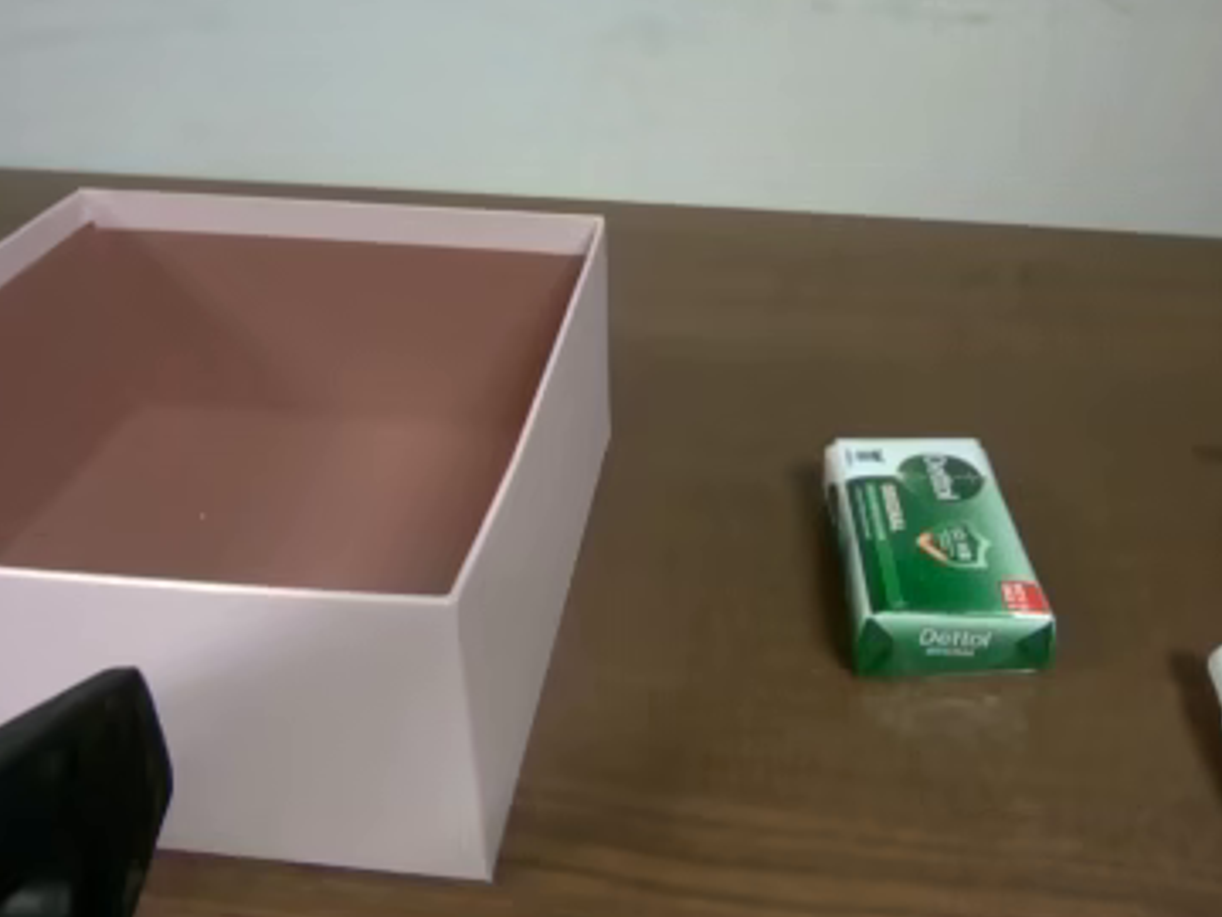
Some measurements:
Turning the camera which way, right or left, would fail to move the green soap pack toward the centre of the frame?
left
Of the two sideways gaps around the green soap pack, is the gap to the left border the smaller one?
no
